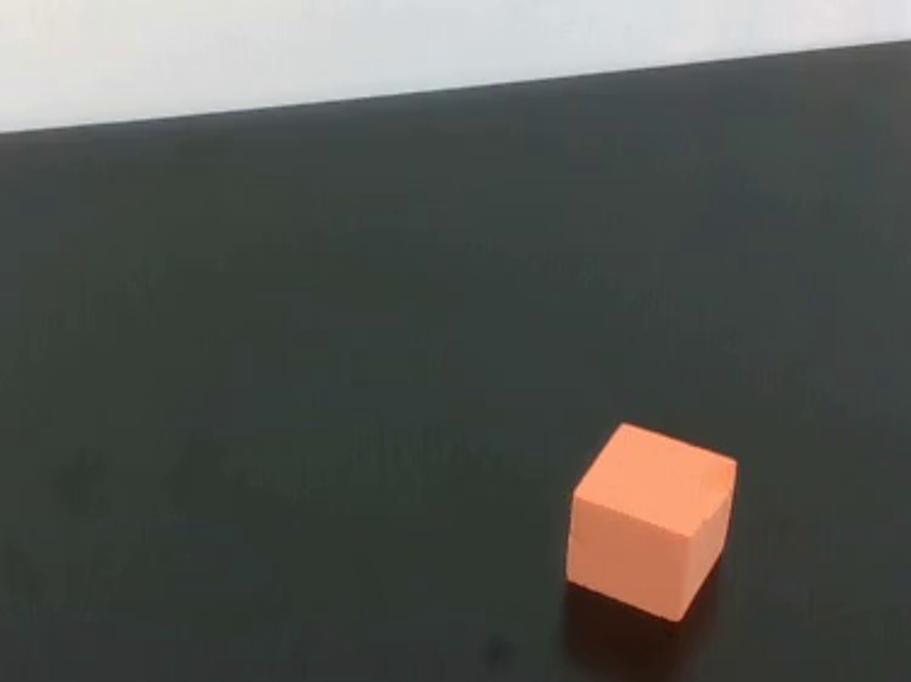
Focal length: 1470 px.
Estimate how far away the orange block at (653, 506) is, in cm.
44.4
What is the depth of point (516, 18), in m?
0.69
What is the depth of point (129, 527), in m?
0.48
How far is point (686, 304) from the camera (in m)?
0.56
